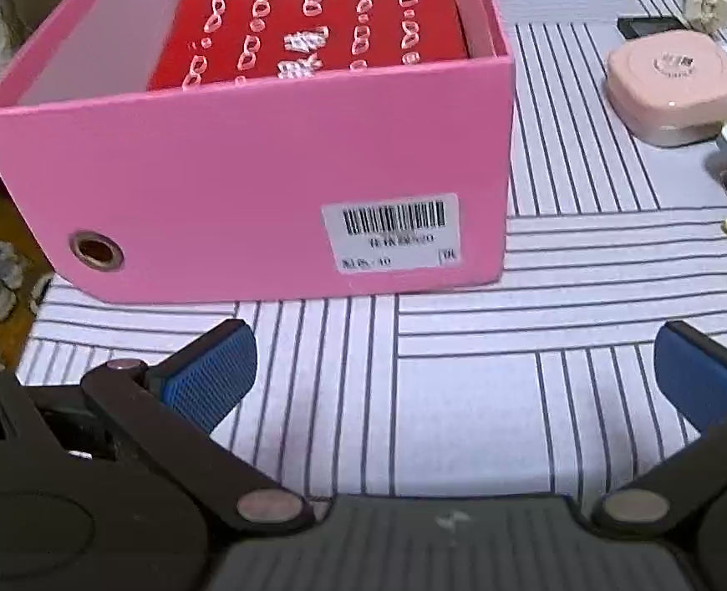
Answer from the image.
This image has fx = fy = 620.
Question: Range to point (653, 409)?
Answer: 20.3 centimeters

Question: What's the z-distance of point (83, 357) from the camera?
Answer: 25.9 centimeters

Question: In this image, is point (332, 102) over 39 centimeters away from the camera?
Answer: No

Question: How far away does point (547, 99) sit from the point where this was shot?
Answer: 33.2 centimeters

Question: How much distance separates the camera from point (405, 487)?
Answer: 20.2 centimeters

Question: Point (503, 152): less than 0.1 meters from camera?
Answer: No

